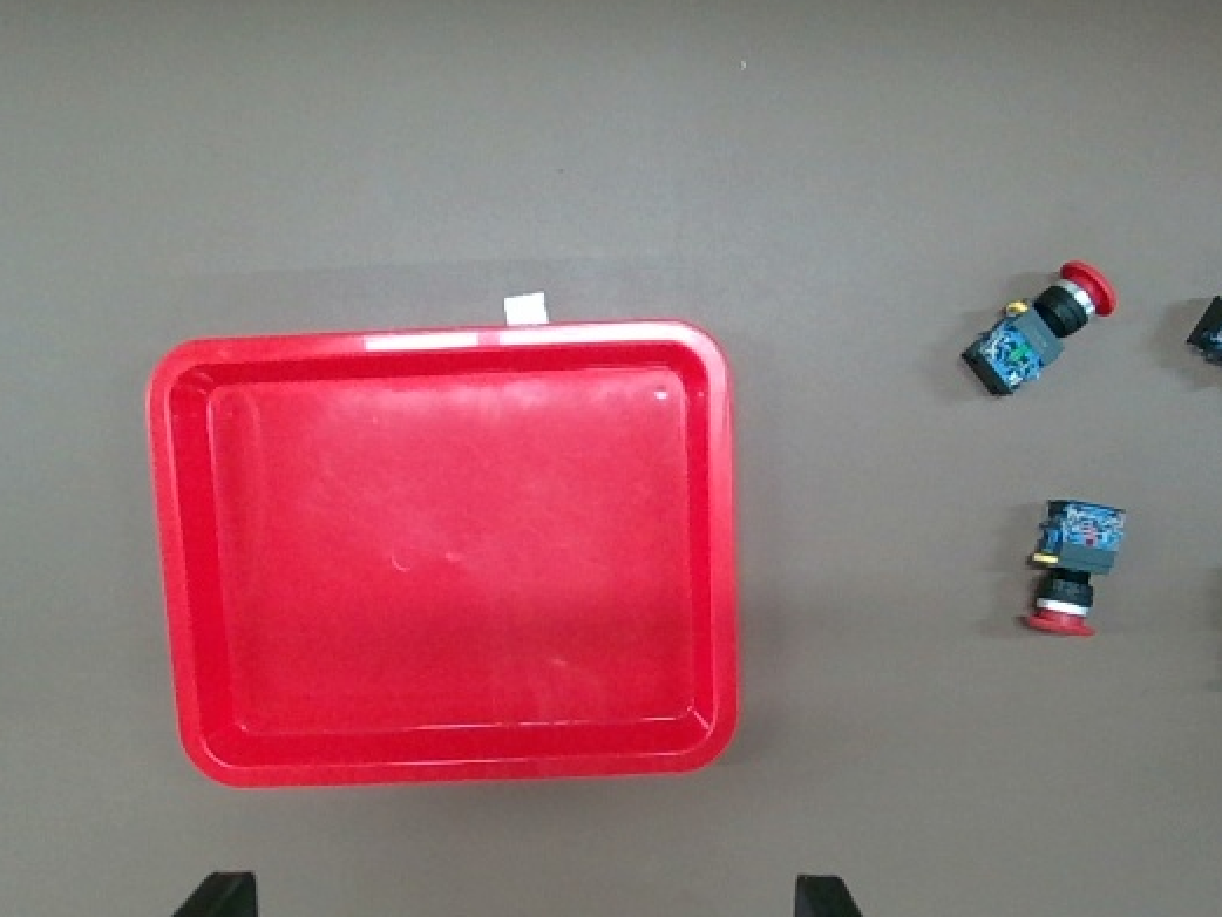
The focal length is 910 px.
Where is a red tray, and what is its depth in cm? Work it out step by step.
Position in the image: (451, 542)
Edge pixels: (165, 565), (732, 544)
Span in pixels = √((732 - 165)² + (565 - 544)²) = 567 px
Real span ≈ 32.8 cm
Depth = focal length · real span / span in pixels = 910 · 32.8 / 567 = 52.6 cm
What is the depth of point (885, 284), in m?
0.532
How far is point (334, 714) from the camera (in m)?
0.564
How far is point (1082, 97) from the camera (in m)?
0.518
